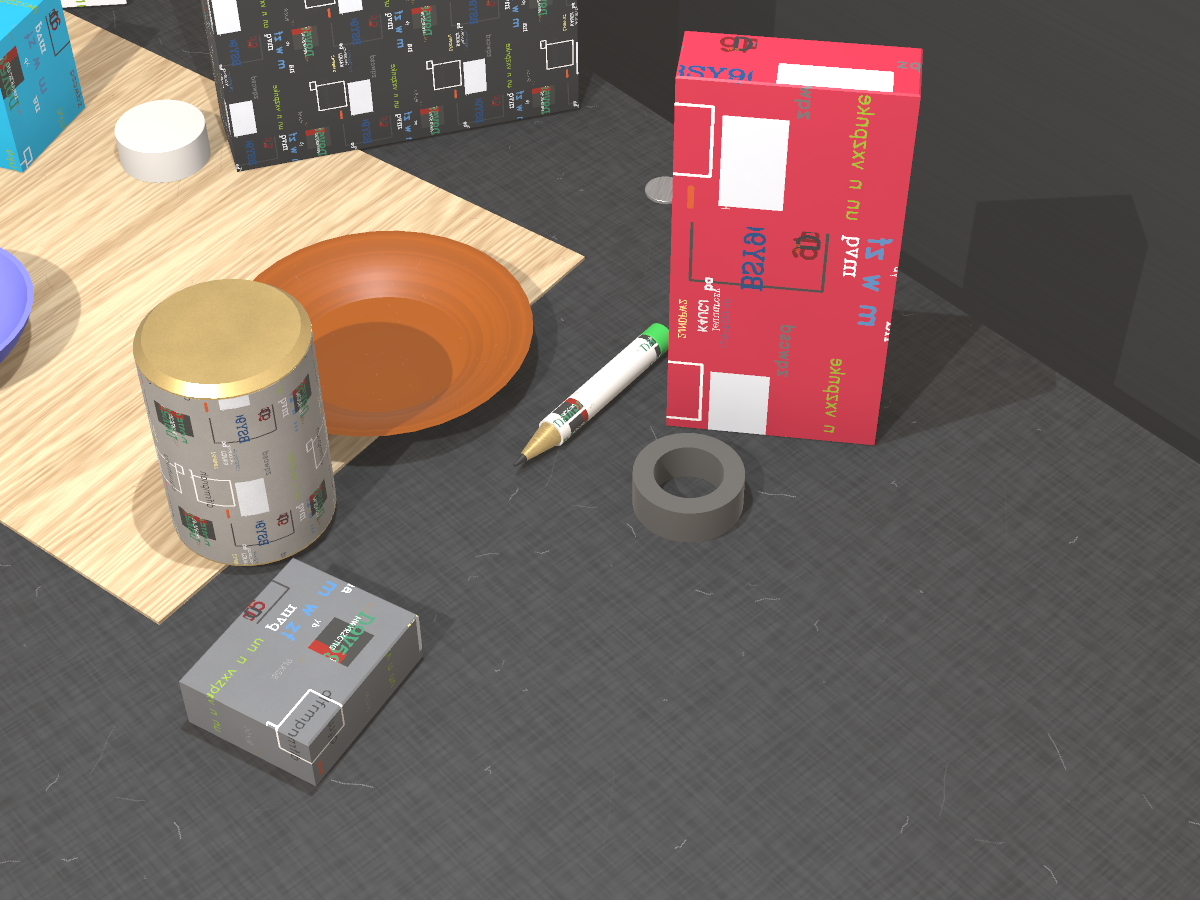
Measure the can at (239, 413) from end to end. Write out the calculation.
Actual size ≈ 12.6 cm
Opposite edges: (208, 281), (274, 561)
Size in pixels = sqrt((274 - 208)^2 + (561 - 281)^2) = 288 px
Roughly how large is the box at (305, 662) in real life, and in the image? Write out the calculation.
Actual size ≈ 8.2 cm
Opposite edges: (237, 745), (364, 591)
Size in pixels = sqrt((364 - 237)^2 + (745 - 591)^2) = 200 px
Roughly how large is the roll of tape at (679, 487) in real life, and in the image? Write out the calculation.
Actual size ≈ 5.0 cm
Opposite edges: (632, 487), (743, 487)
Size in pixels = 743 - 632 = 111 px
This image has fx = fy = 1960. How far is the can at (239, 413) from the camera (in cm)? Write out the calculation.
Depth = focal length * actual size / size in pixels = 1960 * 12.6 / 288 = 85.8 cm
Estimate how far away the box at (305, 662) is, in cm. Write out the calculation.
Depth = focal length * actual size / size in pixels = 1960 * 8.2 / 200 = 80.4 cm
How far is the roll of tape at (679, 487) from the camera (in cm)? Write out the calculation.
Depth = focal length * actual size / size in pixels = 1960 * 5.0 / 111 = 88.3 cm
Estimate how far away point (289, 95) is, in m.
1.046
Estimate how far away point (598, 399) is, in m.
0.928
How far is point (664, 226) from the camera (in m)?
1.038
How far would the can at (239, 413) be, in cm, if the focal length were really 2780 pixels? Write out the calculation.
Depth = focal length * actual size / size in pixels = 2780 * 12.6 / 288 = 121.6 cm
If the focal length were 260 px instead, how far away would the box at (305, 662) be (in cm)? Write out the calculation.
Depth = focal length * actual size / size in pixels = 260 * 8.2 / 200 = 10.7 cm
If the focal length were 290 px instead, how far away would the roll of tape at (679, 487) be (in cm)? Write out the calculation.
Depth = focal length * actual size / size in pixels = 290 * 5.0 / 111 = 13.1 cm
